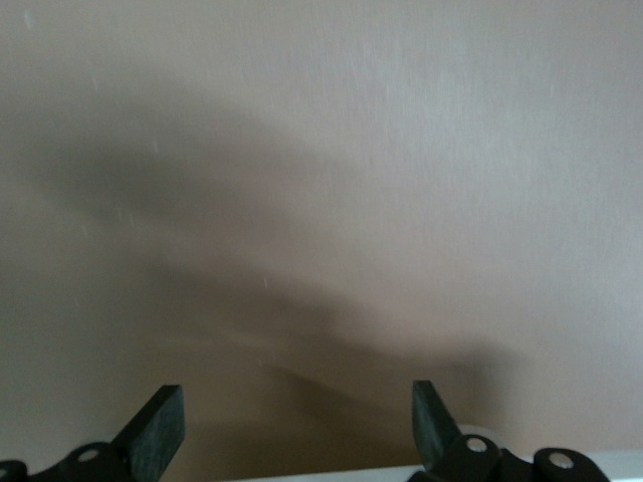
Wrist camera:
how far away is the surface at x=371, y=247 from the camera in this shot
[mm]
187

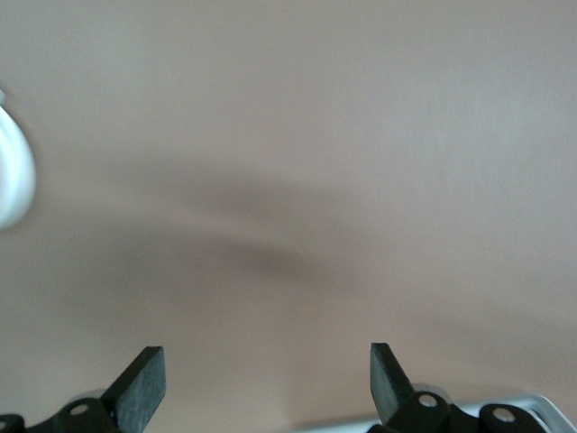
how far away is the surface at x=398, y=405 from the camera in this shot
[mm]
110

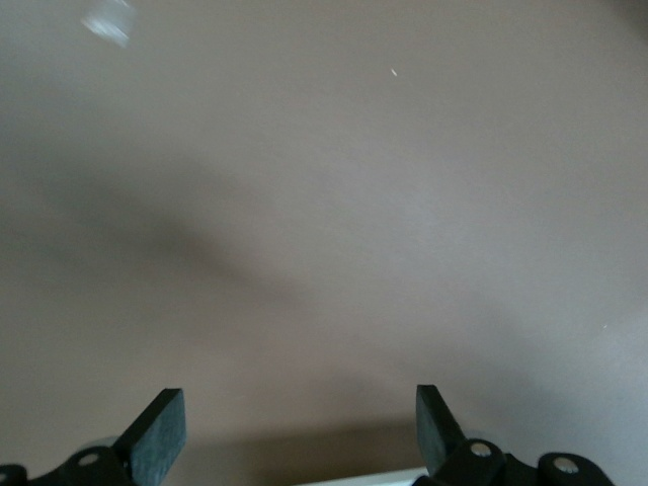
how far away is the surface at x=137, y=141 from the camera in this shot
[mm]
298

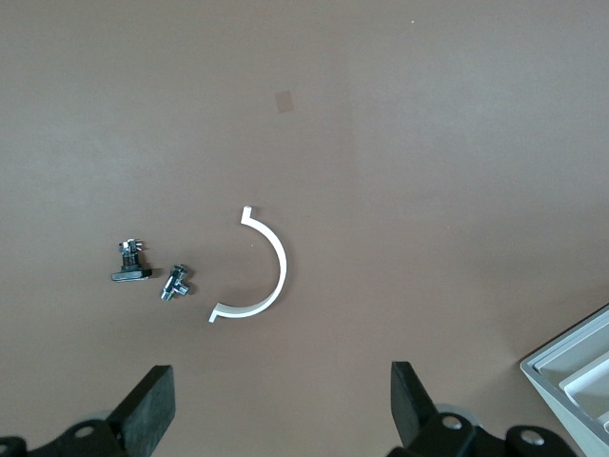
how far away is the surface at x=236, y=39 from the camera in this shot
[mm]
536

